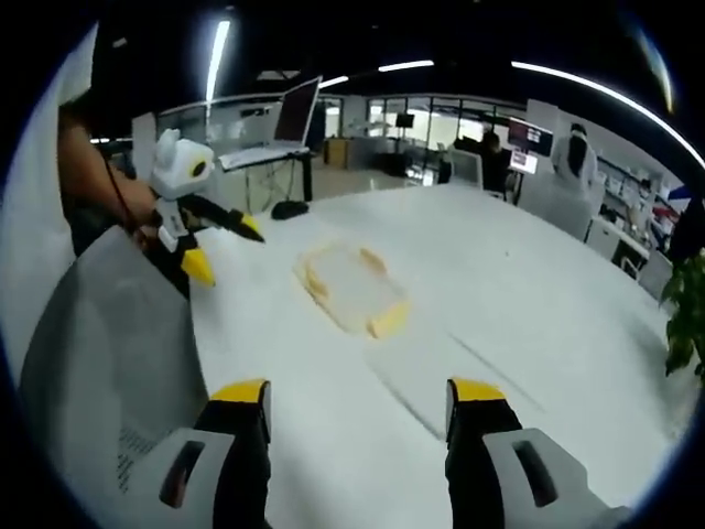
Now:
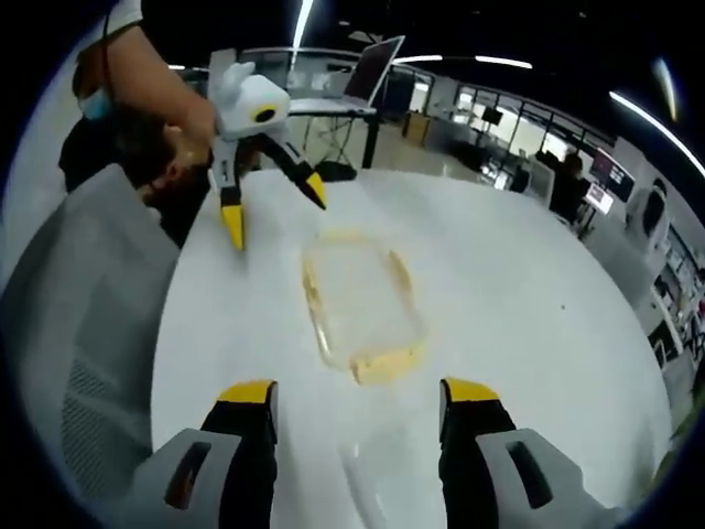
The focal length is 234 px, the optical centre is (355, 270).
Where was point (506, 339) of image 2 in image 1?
[468, 285]
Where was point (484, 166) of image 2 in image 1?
[408, 170]
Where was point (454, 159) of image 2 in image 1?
[378, 171]
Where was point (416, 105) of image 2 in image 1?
[331, 130]
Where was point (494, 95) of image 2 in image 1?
[402, 100]
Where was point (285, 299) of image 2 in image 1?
[299, 303]
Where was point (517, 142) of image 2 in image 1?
[433, 138]
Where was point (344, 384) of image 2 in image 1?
[368, 341]
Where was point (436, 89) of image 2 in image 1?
[347, 110]
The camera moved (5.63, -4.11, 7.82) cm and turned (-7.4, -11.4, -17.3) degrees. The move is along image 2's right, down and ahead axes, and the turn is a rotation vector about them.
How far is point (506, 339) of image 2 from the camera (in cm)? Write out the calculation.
Match in image 1: (468, 285)
Lens distortion: too large to triangulate
Depth ≈ 24.0 cm
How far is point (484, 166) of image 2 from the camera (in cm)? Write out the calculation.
Match in image 1: (408, 170)
Lens distortion: too large to triangulate
Depth ≈ 407.6 cm
